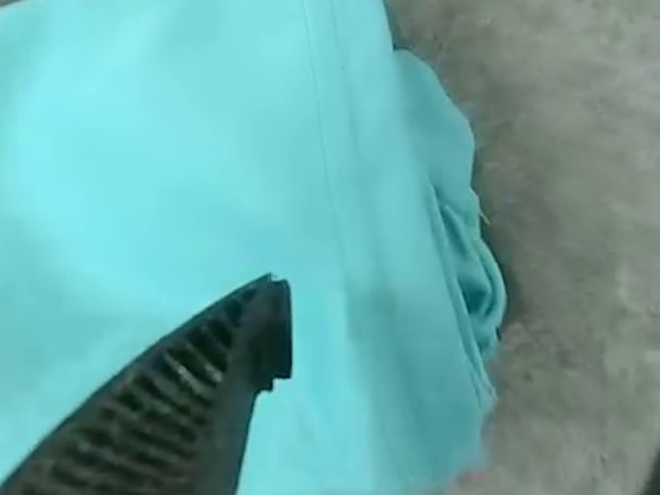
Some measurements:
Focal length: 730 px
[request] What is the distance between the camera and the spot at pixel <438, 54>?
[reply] About 21 cm from the camera.
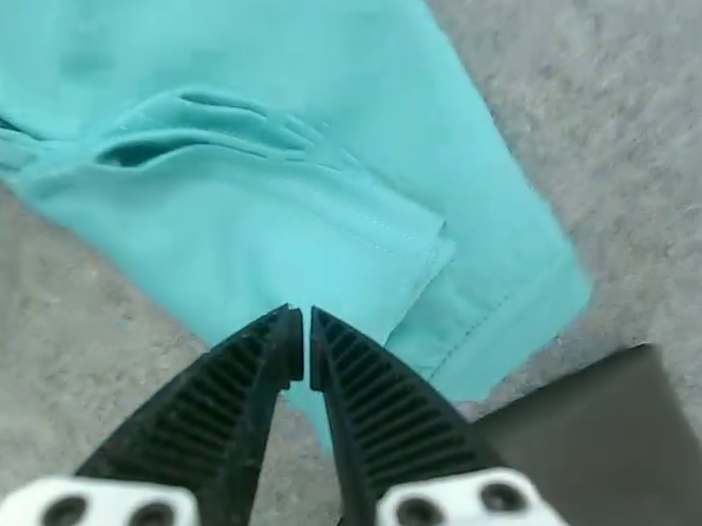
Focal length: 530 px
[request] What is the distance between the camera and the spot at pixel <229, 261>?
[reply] About 17 cm from the camera.
